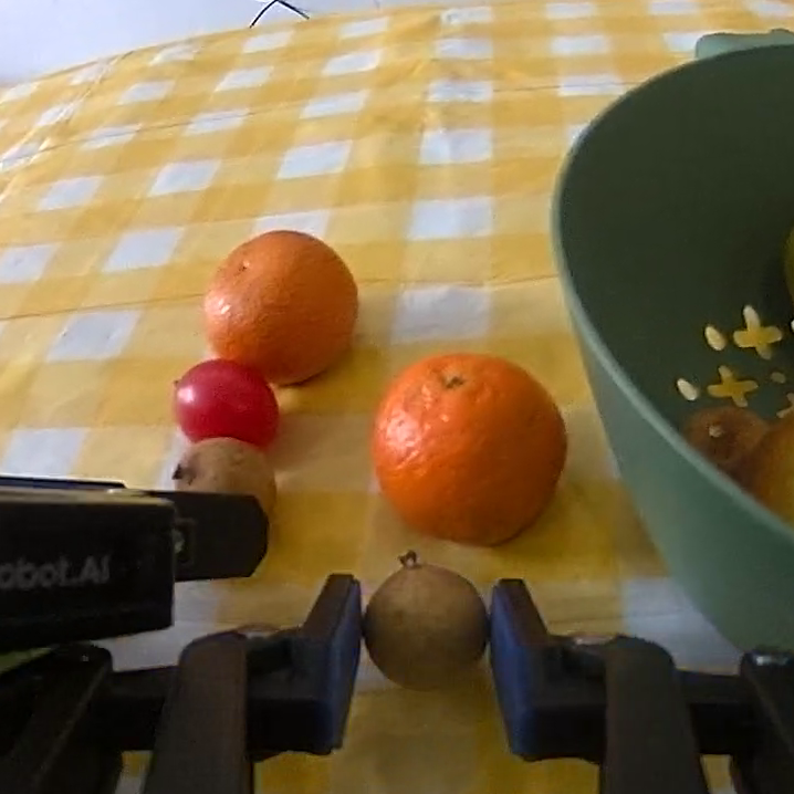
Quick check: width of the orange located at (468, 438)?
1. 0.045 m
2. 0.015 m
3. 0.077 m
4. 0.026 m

1

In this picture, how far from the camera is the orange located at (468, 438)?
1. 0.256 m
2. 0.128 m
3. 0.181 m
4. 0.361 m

3

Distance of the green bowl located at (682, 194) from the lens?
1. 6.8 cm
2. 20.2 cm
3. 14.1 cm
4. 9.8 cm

2

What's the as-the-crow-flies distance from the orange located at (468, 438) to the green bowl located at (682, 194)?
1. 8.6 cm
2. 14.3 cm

1

